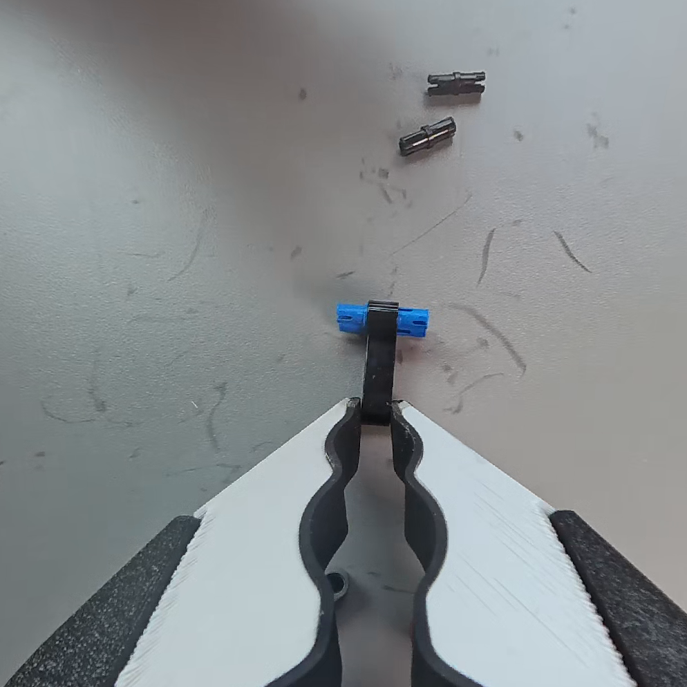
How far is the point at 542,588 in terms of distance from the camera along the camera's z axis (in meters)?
0.073

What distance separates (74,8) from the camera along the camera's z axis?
0.192 meters

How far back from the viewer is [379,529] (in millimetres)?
145

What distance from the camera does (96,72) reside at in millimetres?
186

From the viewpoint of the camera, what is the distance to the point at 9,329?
16.6 centimetres

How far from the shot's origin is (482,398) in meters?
0.154

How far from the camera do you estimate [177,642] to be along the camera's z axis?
0.223ft

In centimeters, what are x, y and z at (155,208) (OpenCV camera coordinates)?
(-5.2, -3.4, 17.4)

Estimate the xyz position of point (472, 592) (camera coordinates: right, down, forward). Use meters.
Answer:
(0.019, 0.036, 0.073)

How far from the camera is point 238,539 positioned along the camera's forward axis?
0.086 meters

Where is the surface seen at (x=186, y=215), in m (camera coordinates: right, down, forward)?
(-0.043, -0.033, 0.173)

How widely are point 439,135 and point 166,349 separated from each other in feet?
0.319

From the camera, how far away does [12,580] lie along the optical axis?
0.146 metres
